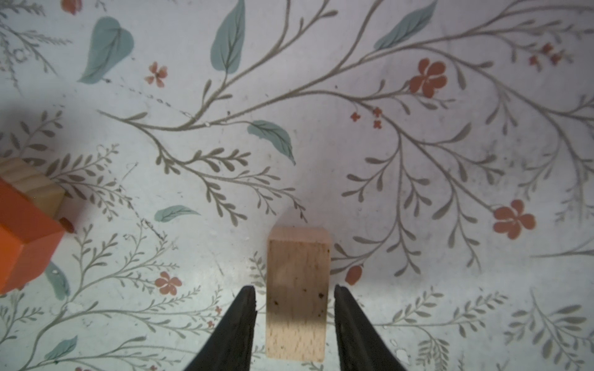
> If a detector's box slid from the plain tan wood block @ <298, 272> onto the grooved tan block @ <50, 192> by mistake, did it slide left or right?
left
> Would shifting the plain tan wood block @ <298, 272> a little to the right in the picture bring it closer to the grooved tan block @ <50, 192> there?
no
